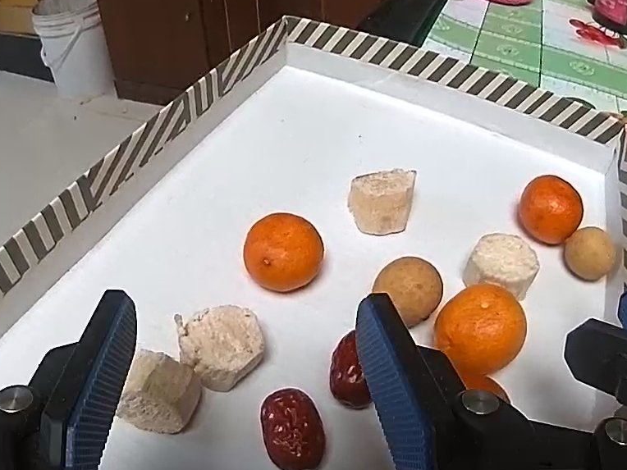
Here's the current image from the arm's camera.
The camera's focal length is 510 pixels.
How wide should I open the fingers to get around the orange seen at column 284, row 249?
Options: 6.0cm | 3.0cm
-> 3.0cm
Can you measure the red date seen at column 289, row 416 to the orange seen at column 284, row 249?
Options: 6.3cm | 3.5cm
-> 6.3cm
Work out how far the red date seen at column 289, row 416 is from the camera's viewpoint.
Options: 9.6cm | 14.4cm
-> 14.4cm
